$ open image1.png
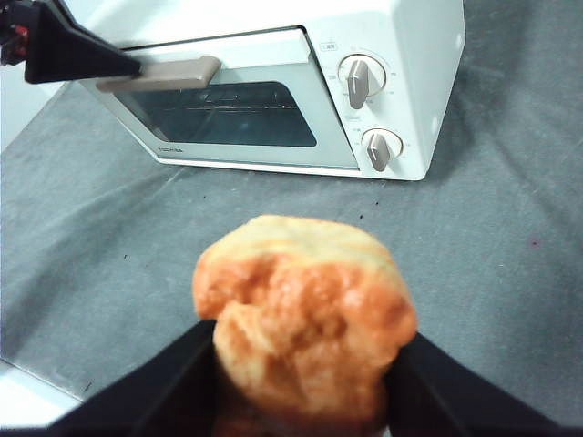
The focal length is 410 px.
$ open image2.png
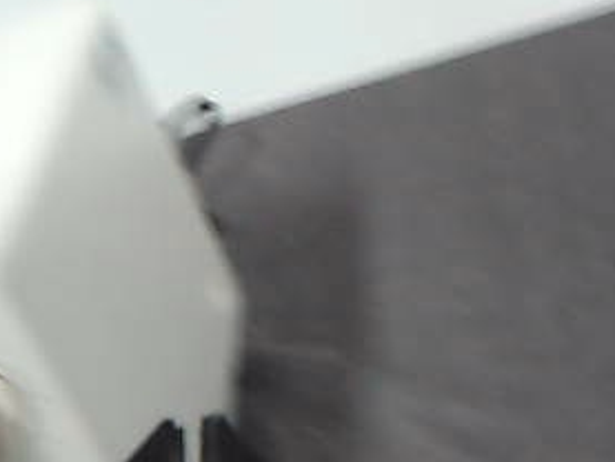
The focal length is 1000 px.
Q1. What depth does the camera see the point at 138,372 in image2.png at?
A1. 36.0cm

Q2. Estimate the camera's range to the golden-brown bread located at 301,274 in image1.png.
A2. 8.3cm

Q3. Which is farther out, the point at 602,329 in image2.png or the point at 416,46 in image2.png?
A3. The point at 416,46 in image2.png

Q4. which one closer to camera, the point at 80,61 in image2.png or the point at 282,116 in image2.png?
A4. The point at 80,61 in image2.png

